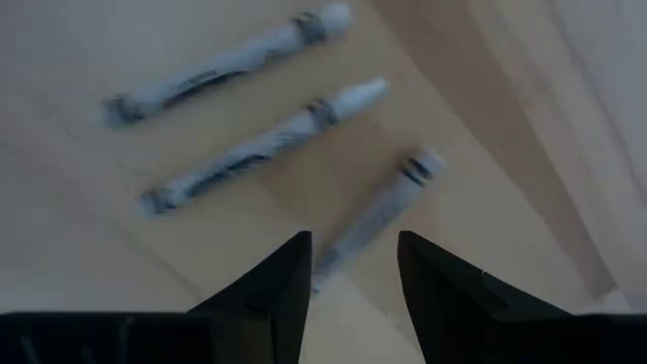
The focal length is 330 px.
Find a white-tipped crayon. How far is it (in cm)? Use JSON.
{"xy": [327, 111], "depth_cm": 10.9}
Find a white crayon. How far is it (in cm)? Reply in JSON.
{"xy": [423, 166], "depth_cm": 11.9}
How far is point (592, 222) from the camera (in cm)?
13.6
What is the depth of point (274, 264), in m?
0.077
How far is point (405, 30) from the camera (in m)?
0.105
